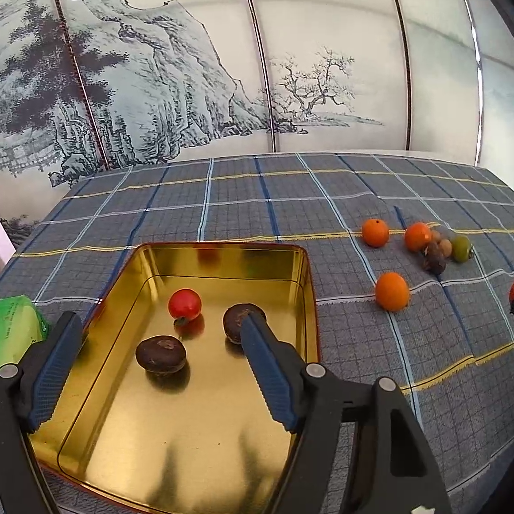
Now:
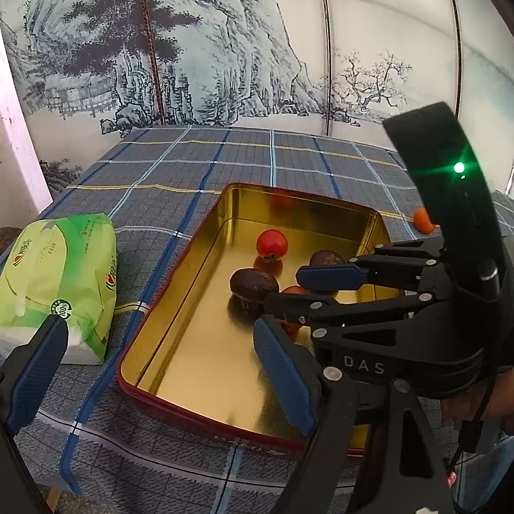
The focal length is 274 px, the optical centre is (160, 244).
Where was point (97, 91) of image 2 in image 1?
[40, 145]
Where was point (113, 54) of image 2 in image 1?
[49, 106]
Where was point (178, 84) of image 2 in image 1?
[116, 127]
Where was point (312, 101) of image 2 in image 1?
[253, 118]
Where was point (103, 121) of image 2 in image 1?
[51, 174]
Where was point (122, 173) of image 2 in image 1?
[60, 236]
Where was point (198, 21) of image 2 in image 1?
[125, 58]
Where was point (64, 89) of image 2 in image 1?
[10, 147]
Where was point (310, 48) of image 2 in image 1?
[243, 63]
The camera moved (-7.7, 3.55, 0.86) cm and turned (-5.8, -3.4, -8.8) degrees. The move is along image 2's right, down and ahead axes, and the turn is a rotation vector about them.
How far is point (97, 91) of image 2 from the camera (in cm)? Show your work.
In image 1: (40, 145)
Lens distortion: too large to triangulate
Estimated depth ≈ 72.0 cm
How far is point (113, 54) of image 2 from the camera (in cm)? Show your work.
In image 1: (49, 106)
Lens distortion: too large to triangulate
Estimated depth ≈ 63.5 cm
